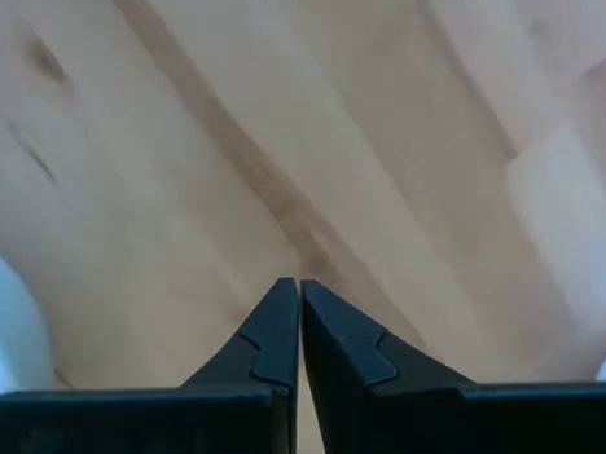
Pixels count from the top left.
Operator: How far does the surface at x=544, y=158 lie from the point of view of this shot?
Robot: Approx. 21.9 cm.
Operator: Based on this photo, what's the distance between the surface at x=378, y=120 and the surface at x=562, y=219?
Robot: Approx. 11.2 cm.
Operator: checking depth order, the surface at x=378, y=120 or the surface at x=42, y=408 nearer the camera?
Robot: The surface at x=42, y=408.
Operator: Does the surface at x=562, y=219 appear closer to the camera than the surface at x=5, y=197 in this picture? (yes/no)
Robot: No.
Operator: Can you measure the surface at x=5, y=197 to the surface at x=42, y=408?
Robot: Approx. 17.5 cm.
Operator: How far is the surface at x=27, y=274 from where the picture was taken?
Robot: Approx. 17.5 cm.
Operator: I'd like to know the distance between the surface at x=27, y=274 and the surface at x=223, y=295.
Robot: Approx. 8.7 cm.
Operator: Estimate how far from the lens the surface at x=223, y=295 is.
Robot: Approx. 19.6 cm.
